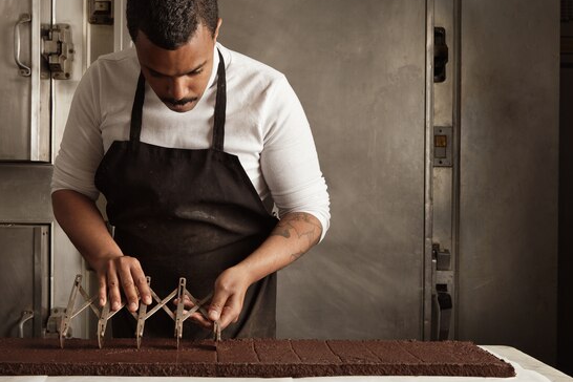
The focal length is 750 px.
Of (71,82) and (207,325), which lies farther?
(71,82)

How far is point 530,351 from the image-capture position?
121 inches

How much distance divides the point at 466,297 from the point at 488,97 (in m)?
0.82

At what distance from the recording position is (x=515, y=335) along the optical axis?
307 centimetres

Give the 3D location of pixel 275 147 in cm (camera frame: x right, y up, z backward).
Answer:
(-3, 12, -201)

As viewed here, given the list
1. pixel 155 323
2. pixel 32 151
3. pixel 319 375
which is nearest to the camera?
pixel 319 375

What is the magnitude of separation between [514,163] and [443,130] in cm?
32

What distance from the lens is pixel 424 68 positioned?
2790 mm

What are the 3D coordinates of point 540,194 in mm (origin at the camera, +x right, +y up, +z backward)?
(1038, -15, -3054)

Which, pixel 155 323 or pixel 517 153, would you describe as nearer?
pixel 155 323

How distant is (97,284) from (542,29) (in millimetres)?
2057

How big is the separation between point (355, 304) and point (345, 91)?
798 mm

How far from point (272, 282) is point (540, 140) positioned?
147 centimetres

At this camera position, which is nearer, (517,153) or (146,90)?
(146,90)

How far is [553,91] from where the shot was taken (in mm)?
3040

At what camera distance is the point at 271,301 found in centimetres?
216

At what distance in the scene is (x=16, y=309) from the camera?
9.22 ft

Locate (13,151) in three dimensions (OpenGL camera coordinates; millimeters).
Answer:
(-1007, 145, -2731)

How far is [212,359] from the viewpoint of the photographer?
156 cm

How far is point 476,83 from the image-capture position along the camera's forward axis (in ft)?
9.90

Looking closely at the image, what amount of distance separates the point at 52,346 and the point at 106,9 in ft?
5.14

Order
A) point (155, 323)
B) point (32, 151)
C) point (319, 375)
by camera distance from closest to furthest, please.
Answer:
point (319, 375) → point (155, 323) → point (32, 151)

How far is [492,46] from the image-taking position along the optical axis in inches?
119
